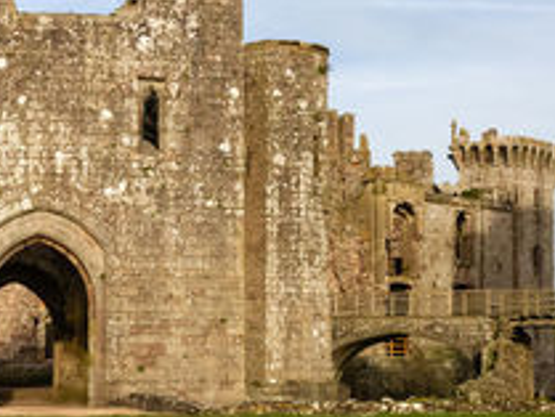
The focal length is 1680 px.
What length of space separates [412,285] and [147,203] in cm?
3170

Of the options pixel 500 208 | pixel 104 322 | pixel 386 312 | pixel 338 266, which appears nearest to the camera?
pixel 104 322

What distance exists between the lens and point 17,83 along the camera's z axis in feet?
90.3

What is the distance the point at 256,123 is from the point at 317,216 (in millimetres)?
1967

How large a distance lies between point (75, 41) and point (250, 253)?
16.1ft

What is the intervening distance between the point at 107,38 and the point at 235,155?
2914 mm

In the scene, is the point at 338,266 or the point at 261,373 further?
the point at 338,266

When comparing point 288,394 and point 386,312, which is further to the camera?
point 386,312

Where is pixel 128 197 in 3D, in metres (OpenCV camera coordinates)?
(-2.48, -0.18, 27.97)

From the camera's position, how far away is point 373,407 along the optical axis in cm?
2554

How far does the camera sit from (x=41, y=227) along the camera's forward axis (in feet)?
90.4

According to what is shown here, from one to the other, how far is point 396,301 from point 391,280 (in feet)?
45.0

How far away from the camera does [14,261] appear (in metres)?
31.5

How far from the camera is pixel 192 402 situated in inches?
1087

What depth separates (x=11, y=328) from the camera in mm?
44752

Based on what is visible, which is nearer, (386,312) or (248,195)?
(248,195)

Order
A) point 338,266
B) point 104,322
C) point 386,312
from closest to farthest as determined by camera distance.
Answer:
point 104,322, point 386,312, point 338,266

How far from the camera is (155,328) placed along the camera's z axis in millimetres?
27897

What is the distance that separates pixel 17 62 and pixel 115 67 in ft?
5.45

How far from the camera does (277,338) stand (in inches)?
1159

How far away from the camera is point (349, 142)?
2249 inches

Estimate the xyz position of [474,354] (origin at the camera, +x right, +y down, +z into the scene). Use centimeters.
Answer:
(528, 395, 4613)

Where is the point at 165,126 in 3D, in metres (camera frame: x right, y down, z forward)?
(-1.88, -1.39, 28.28)
